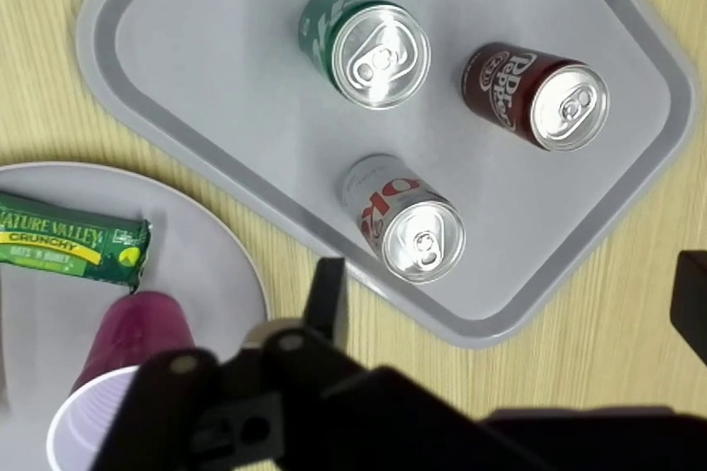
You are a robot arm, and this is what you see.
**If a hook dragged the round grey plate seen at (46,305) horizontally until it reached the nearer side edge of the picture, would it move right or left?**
Left

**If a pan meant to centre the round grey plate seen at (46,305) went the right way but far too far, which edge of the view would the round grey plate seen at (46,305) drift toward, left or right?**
Right

